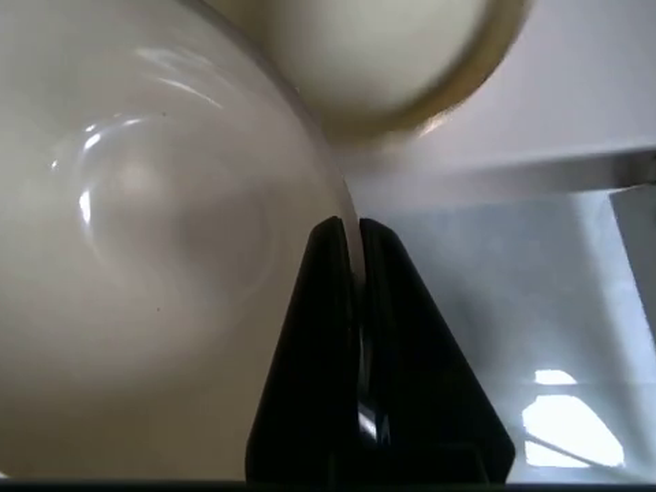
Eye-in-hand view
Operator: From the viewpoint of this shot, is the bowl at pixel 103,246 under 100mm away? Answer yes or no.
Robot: no
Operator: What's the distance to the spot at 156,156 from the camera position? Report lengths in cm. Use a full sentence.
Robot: The camera sees the spot at 156,156 at a depth of 17.4cm.
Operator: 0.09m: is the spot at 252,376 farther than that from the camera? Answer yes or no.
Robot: yes
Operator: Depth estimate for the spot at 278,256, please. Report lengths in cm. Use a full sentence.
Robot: Relative to the camera, the spot at 278,256 sits at a depth of 17.0cm.
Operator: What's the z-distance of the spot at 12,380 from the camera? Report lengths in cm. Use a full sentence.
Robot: From the viewpoint of this photo, the spot at 12,380 is 16.1cm away.
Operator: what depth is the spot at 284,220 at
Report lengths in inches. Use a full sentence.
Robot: The range from the camera to the spot at 284,220 is 6.5in.
